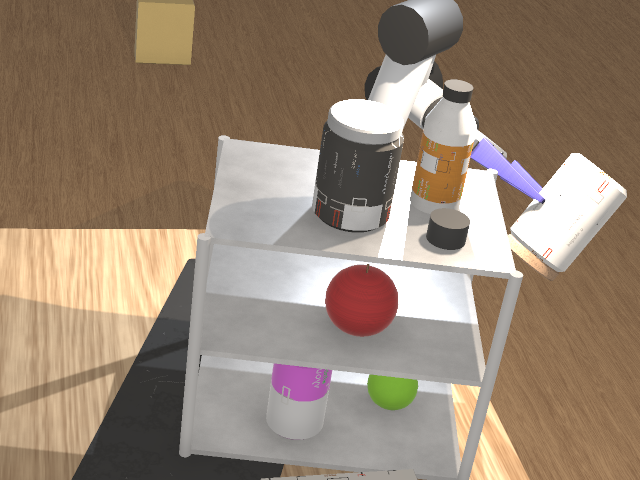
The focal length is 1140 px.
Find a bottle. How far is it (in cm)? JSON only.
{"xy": [445, 150], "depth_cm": 118.4}
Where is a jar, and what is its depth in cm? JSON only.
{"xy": [358, 165], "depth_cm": 112.4}
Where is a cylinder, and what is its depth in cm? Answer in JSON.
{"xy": [448, 229], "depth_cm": 115.3}
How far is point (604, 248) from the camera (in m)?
3.096
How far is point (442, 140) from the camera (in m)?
1.180
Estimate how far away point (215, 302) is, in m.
1.276
